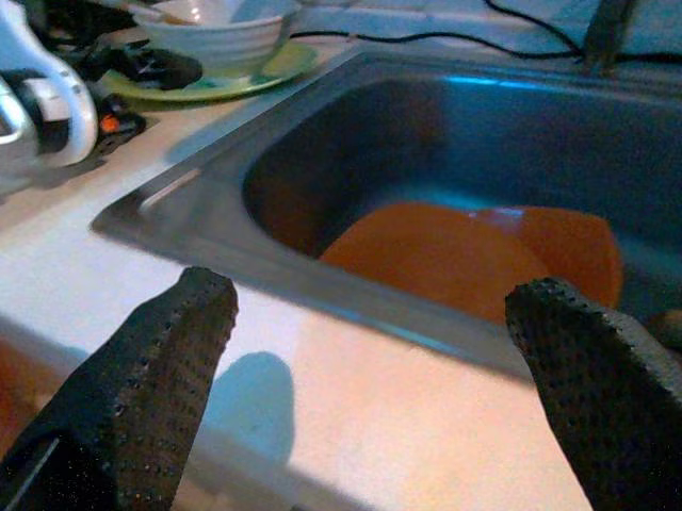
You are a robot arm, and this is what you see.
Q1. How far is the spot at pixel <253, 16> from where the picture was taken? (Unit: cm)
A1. Maybe 47.4cm.

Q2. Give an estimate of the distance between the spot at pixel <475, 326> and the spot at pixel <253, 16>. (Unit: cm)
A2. Roughly 44.0cm in a straight line.

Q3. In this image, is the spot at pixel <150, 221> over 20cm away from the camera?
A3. yes

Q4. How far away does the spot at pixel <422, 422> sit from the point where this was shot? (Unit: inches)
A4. Roughly 6.1in.

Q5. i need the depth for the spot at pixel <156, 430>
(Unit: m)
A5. Maybe 0.066m.

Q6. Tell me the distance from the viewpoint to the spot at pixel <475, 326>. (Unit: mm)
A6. Roughly 186mm.

